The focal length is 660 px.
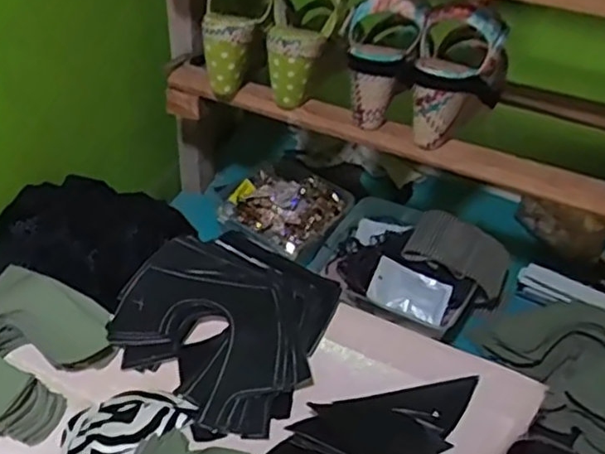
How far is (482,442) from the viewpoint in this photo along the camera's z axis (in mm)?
646

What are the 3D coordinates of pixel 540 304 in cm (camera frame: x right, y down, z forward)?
(31.6, 10.9, 94.6)

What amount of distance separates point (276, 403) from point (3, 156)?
42.5 centimetres

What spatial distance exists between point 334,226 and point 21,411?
53.0 centimetres

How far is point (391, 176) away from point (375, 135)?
0.387 m

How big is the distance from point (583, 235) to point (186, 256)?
0.596 metres

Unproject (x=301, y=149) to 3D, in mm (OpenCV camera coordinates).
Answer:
(-7, -131, 1212)

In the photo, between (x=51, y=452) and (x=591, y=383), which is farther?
(x=591, y=383)

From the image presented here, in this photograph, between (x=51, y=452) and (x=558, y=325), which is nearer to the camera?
(x=51, y=452)

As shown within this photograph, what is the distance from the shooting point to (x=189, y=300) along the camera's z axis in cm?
70.7

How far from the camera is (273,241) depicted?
949 mm

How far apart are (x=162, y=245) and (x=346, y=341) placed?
234mm

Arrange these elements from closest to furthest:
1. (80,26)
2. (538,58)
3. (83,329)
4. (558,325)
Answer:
(83,329), (80,26), (558,325), (538,58)

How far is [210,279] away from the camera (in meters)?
0.733

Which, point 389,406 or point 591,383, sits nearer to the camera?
point 389,406

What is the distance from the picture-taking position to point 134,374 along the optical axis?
2.181 ft

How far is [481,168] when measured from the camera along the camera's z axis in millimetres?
777

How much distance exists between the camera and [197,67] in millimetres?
910

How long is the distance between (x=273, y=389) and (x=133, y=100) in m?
0.493

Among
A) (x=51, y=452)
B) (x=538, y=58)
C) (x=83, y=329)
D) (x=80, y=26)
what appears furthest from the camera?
(x=538, y=58)

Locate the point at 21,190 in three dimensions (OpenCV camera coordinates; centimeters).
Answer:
(-34.6, -4.7, 79.1)

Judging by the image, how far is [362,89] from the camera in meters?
0.767

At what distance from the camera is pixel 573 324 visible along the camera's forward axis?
0.904 metres
